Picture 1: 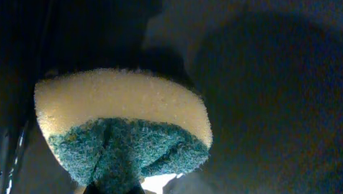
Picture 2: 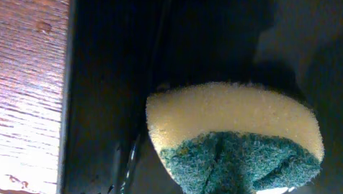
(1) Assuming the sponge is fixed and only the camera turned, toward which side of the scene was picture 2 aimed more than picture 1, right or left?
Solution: Left
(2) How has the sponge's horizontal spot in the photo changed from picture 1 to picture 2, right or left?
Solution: Right
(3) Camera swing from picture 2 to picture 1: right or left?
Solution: Right
